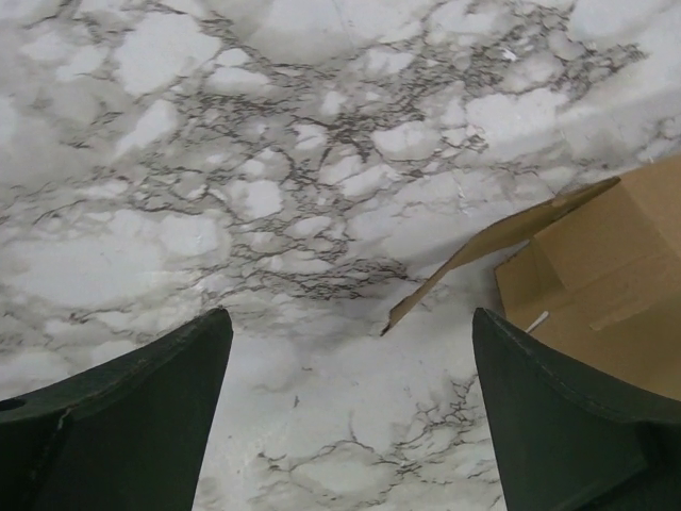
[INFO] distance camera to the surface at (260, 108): 10.4 inches
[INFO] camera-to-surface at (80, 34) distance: 10.3 inches
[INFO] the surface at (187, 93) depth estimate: 10.4 inches
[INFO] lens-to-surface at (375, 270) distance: 10.5 inches
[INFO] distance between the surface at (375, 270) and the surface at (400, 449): 4.2 inches
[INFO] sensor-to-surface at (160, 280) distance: 10.3 inches
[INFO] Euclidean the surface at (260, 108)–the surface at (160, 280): 4.4 inches
